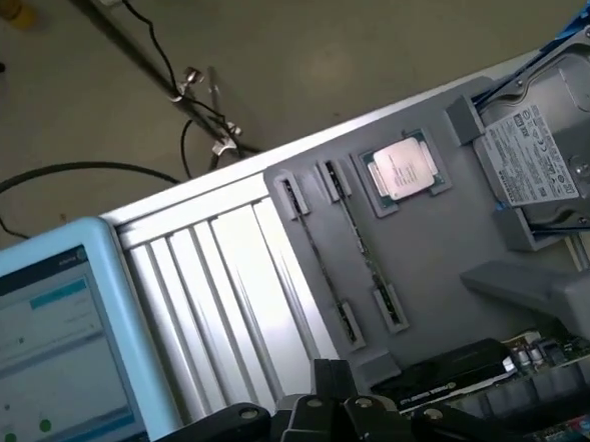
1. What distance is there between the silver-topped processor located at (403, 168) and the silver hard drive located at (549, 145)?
roughly 4 inches
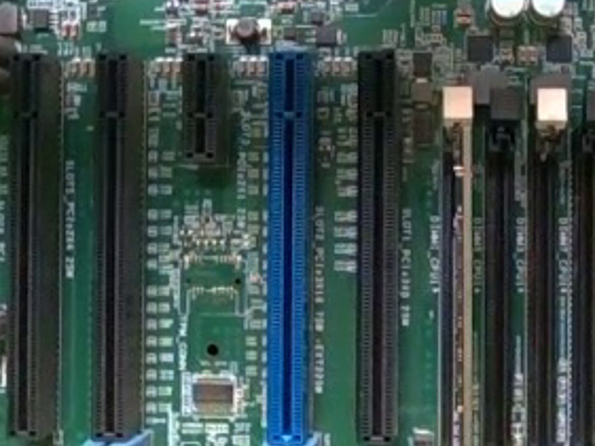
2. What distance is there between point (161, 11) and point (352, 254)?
roughly 3 inches
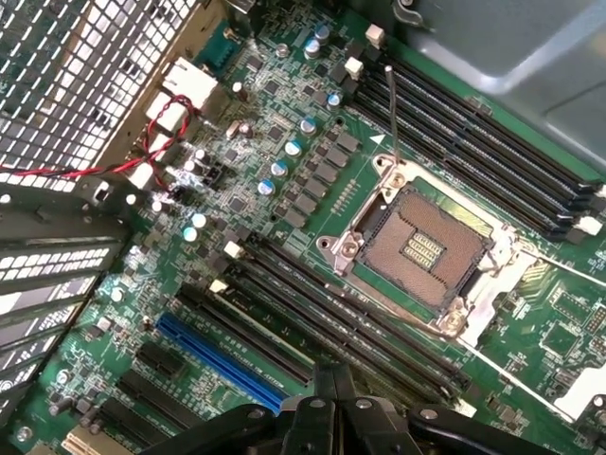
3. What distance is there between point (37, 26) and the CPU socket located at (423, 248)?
roughly 8 inches
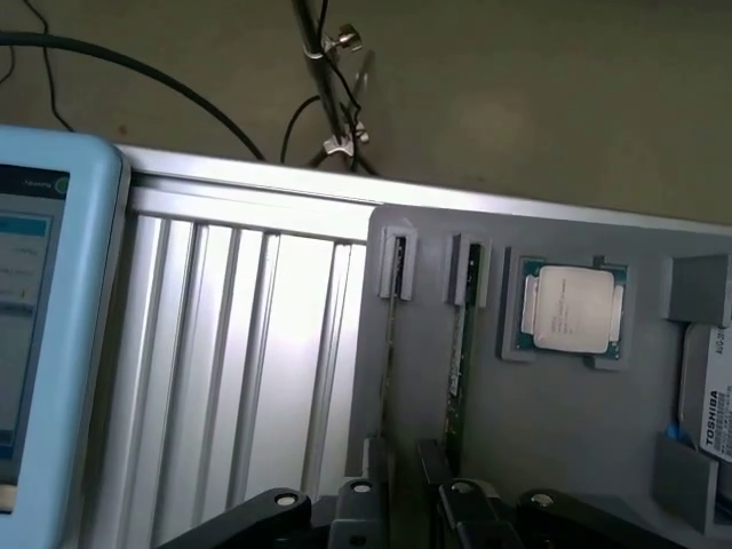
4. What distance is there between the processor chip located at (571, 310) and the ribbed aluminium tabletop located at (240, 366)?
roughly 7 inches
